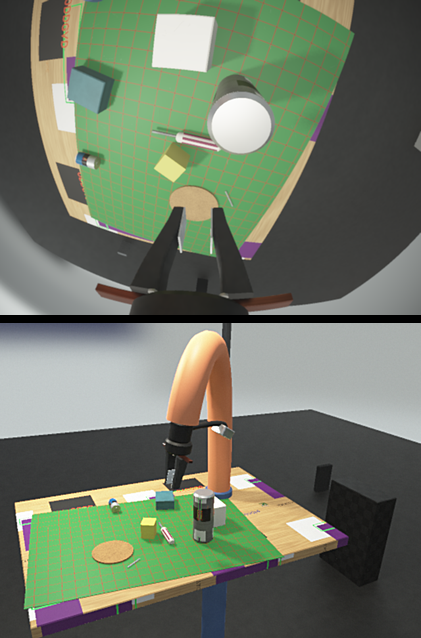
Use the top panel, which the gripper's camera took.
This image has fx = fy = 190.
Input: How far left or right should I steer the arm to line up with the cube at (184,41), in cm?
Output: Left: 1.7 cm
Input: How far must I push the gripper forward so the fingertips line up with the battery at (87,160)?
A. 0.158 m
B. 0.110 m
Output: A
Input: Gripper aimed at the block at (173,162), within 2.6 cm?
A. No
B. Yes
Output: A
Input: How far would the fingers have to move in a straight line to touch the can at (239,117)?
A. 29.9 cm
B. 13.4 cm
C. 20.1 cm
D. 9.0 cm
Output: D
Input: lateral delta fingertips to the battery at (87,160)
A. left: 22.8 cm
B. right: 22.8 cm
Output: A
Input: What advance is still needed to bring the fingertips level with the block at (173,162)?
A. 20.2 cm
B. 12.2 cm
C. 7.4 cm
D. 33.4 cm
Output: B
